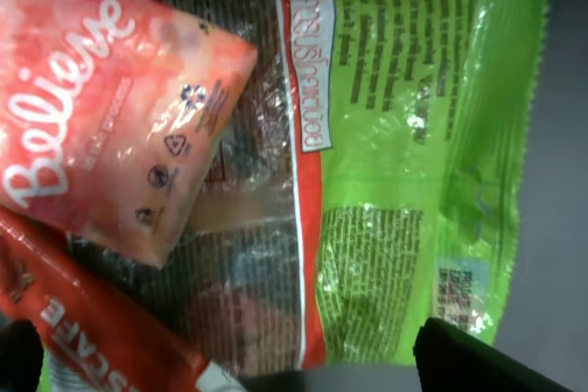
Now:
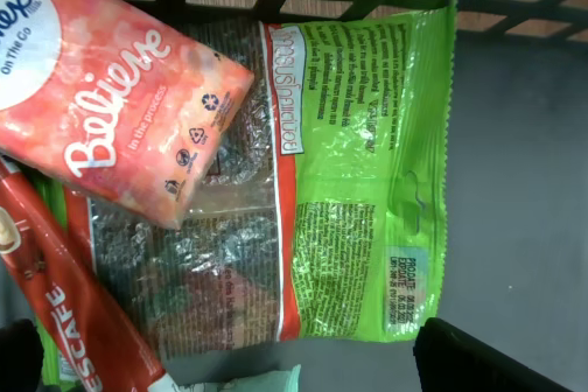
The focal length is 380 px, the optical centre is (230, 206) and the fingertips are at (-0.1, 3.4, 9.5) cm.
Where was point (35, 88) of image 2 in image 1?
out of view
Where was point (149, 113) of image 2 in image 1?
[109, 119]
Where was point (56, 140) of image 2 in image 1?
out of view
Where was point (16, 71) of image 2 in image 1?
out of view
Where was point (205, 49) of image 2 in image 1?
[187, 20]
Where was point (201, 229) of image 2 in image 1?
[202, 247]
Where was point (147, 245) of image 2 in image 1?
[137, 268]
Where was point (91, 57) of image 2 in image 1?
[25, 45]
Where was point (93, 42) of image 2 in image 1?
[27, 23]
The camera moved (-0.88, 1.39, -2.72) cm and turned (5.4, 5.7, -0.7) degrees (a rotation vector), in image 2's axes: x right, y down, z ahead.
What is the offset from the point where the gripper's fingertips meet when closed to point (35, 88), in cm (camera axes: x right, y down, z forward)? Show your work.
In image 1: out of view, so can't triangulate
Depth by eye ≈ 9.2 cm
Right of the camera = (x - centre x) · depth / focal length = (35 - 230) · 9.2 / 380 = -4.7 cm
Down from the camera = (y - centre y) · depth / focal length = (88 - 206) · 9.2 / 380 = -2.9 cm
Offset = (right, down, depth) - fingertips = (-4.7, -2.9, 9.2) - (-0.1, 3.4, 9.5) = (-4.6, -6.3, -0.3) cm
Between the fingers? no
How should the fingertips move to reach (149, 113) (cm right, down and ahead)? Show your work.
In image 1: (109, 119)
Lens distortion: small
Corrected for the turn = (109, 119) rotated by (-5.4, -5.7, 0.7) degrees = (69, 152)
Disparity in x = 69 - 149 = -80 px
Pixels from centre = 69 - 230 = -161 px
Depth = (focal length · move right - pixels from centre · move ahead) / disparity = (380 · (-0.88) - (-161) · (-2.72)) / (-80) = (-334.4 - 437.92) / (-80) = -772.32 / (-80) = 9.7 cm
Right of the camera = (x - centre x) · depth / focal length = (149 - 230) · 9.7 / 380 = -2.1 cm
Down from the camera = (y - centre y) · depth / focal length = (113 - 206) · 9.7 / 380 = -2.4 cm
Offset = (right, down, depth) - fingertips = (-2.1, -2.4, 9.7) - (-0.1, 3.4, 9.5) = (-2.0, -5.8, 0.2) cm
Between the fingers? no
